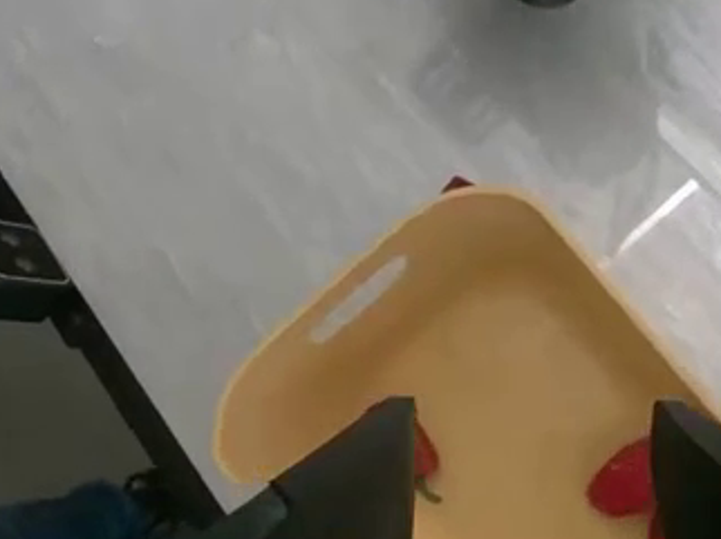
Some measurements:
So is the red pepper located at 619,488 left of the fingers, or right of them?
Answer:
Right!
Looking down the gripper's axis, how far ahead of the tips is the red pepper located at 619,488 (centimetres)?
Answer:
Approx. 14.2 centimetres.
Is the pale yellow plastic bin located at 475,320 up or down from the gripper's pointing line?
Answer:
It's down in the gripper's frame.
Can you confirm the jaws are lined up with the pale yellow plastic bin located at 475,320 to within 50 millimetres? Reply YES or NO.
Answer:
NO
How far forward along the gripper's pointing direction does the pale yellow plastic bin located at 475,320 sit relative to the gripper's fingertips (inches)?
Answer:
About 7.8 inches along the axis.
